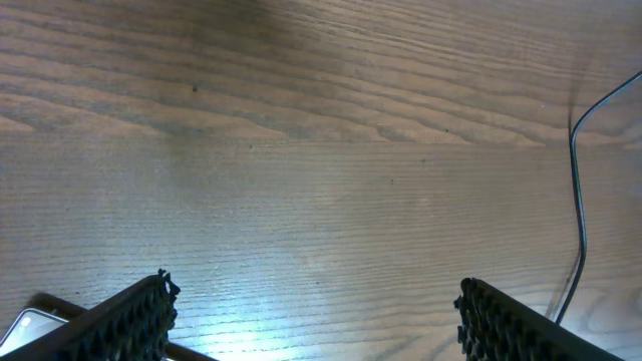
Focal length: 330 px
What is the depth value of the spot at [135, 71]?
A. 0.218 meters
B. 0.106 meters
A
What is the depth value of the spot at [162, 191]?
A. 0.125 meters
B. 0.225 meters
B
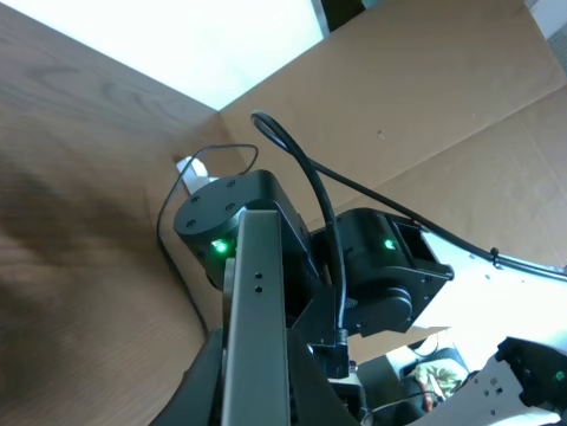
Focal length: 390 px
What is the depth value of the spot at [497, 168]?
A. 1.634 meters
B. 0.304 meters
C. 0.533 meters
D. 0.933 meters
D
What is the depth value of the spot at [54, 256]?
A. 0.126 meters
B. 0.353 meters
C. 0.075 meters
D. 0.211 meters
B
